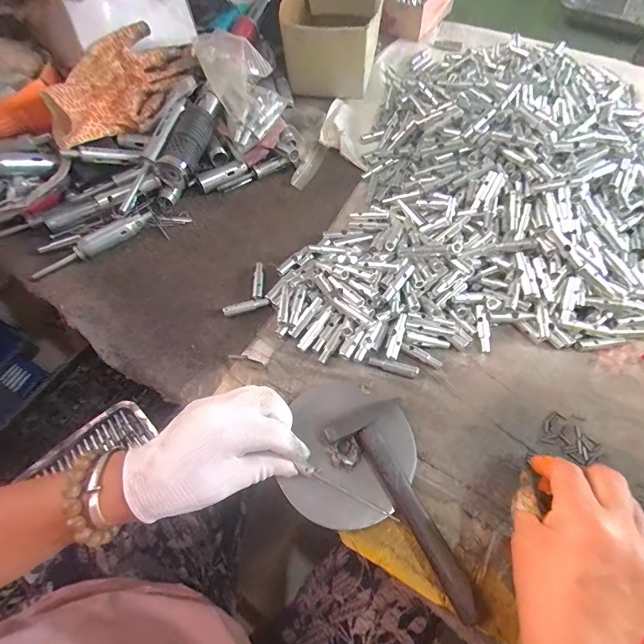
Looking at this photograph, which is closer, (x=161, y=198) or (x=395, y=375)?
(x=395, y=375)

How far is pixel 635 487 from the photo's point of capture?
0.34 metres

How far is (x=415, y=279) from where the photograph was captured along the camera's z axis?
40.5cm

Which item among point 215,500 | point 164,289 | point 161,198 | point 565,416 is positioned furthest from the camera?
point 161,198

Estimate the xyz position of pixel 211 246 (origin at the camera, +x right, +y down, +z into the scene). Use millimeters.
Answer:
(-137, -93, 458)

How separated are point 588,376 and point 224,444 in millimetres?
370

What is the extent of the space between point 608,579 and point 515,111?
49.6 centimetres

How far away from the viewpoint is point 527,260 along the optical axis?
413 mm

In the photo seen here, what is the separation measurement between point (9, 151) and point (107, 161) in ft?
0.34

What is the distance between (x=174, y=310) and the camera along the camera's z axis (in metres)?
0.42

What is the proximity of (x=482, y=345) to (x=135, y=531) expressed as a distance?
0.46 m

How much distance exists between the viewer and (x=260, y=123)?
0.51m

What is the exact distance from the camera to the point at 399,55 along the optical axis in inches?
26.17

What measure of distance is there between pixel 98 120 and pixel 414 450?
539mm

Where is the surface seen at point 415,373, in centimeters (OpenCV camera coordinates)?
(9.4, 5.3, 37.6)

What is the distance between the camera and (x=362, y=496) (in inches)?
12.54

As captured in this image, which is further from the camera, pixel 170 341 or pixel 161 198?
pixel 161 198

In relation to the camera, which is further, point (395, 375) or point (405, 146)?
point (405, 146)

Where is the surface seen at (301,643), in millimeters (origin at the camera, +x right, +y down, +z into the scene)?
(-22, 330, 377)

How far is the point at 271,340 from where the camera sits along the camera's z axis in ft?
1.32

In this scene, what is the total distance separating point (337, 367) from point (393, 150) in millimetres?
337

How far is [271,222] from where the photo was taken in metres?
0.47

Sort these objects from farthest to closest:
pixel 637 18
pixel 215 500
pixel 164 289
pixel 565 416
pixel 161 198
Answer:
pixel 637 18, pixel 161 198, pixel 164 289, pixel 565 416, pixel 215 500
